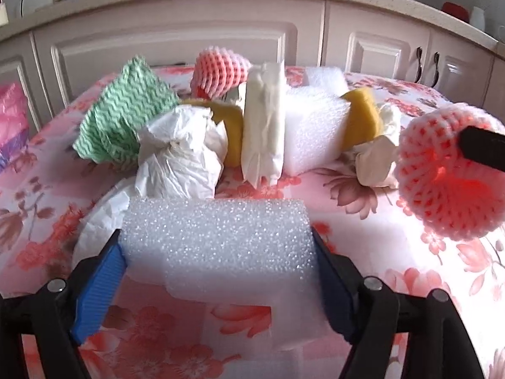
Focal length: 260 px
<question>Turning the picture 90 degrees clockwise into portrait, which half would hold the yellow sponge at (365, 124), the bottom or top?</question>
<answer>Bottom</answer>
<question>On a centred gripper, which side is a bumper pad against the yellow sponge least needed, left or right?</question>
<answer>Left</answer>
